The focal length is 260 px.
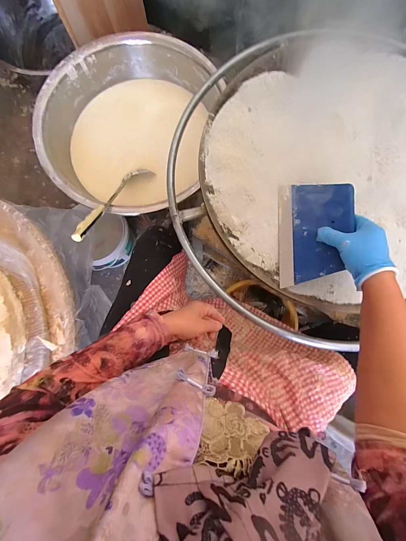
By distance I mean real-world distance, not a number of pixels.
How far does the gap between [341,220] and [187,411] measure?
38.0 centimetres

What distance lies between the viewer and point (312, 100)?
528mm

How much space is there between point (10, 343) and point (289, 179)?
2.264 feet

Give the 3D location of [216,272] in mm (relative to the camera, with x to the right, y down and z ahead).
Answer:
(56, 9, 1029)

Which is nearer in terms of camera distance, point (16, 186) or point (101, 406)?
point (101, 406)

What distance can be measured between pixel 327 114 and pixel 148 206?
18.90 inches

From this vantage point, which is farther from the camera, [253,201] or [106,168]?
[106,168]

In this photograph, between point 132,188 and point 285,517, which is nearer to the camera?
point 285,517

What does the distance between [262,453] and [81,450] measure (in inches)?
5.46

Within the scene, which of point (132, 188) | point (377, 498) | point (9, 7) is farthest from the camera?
point (9, 7)

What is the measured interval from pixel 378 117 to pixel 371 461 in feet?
1.976

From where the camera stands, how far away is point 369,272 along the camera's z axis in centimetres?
35.7

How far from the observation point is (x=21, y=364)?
607 mm

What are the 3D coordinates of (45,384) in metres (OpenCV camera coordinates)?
(-0.203, 0.147, 0.332)

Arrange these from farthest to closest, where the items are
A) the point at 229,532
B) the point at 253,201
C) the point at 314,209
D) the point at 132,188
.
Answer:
the point at 132,188
the point at 253,201
the point at 314,209
the point at 229,532

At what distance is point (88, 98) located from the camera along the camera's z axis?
83.2cm

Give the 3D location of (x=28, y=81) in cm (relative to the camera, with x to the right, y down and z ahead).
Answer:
(-75.7, -82.0, 111.7)

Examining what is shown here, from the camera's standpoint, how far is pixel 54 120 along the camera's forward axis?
74.1 centimetres

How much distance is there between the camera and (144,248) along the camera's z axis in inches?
22.71

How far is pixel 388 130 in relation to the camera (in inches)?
20.52

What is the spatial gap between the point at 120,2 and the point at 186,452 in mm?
1283

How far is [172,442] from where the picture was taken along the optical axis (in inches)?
7.43

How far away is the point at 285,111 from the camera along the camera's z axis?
527mm
